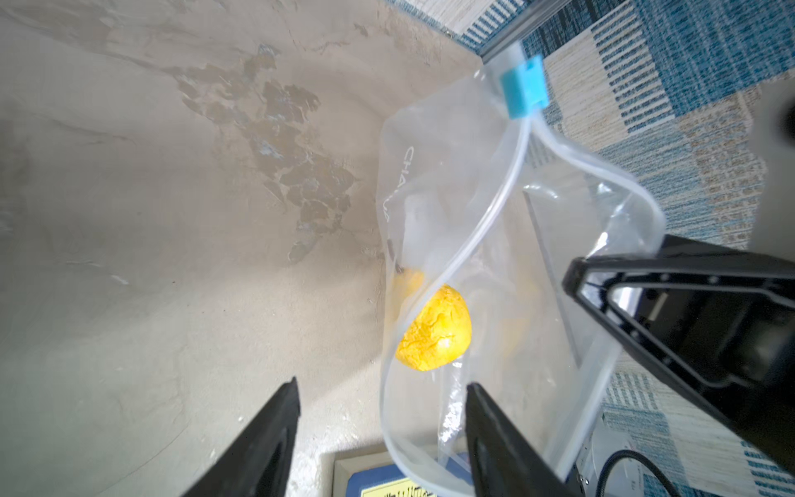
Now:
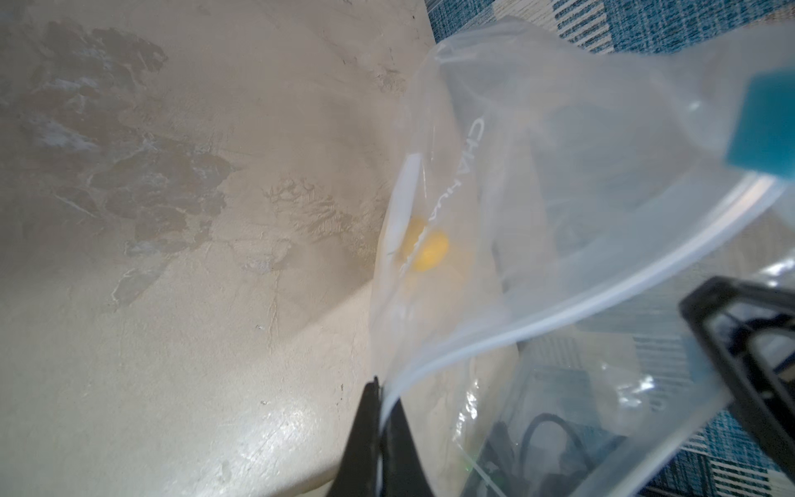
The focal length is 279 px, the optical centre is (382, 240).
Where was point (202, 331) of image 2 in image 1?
[335, 293]
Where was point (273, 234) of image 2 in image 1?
[378, 231]
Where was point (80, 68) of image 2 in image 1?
[278, 108]
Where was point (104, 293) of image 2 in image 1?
[283, 253]
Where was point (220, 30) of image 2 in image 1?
[348, 85]
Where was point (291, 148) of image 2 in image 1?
[390, 169]
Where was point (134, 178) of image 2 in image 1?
[301, 180]
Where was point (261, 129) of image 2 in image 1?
[372, 154]
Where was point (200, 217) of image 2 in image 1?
[335, 211]
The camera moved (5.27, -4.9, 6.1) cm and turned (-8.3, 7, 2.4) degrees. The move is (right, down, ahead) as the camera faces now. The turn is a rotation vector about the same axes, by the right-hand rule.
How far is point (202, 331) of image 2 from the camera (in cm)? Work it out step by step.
Match in image 1: (335, 293)
Lens distortion: small
Without the rotation = (335, 293) rotated by (8.3, -7, -2.4) degrees = (302, 255)
Shift in x = 302 − 202 = 100 px
Pixels from centre = 302 − 382 = -80 px
Depth = (focal length × move right − pixels from centre × move ahead) ÷ shift = (279 × 5.27 − (-80) × 6.1) ÷ 100 = (1470.33 − (-488)) ÷ 100 = 1958.33 ÷ 100 = 19.6 cm
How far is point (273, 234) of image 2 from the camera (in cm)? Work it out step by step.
Match in image 1: (378, 231)
Lens distortion: small
Without the rotation = (378, 231) rotated by (8.3, -7, -2.4) degrees = (342, 191)
Shift in x = 342 − 273 = 69 px
Pixels from centre = 342 − 382 = -40 px
Depth = (focal length × move right − pixels from centre × move ahead) ÷ shift = (279 × 5.27 − (-40) × 6.1) ÷ 69 = (1470.33 − (-244)) ÷ 69 = 1714.33 ÷ 69 = 24.8 cm
